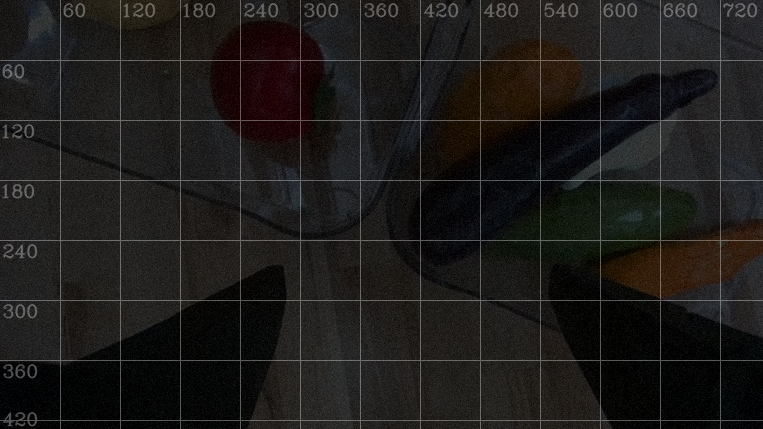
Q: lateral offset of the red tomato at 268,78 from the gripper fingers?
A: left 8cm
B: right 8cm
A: A
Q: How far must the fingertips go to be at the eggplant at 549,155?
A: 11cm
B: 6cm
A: A
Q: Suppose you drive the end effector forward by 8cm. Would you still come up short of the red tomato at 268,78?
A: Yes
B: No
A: A
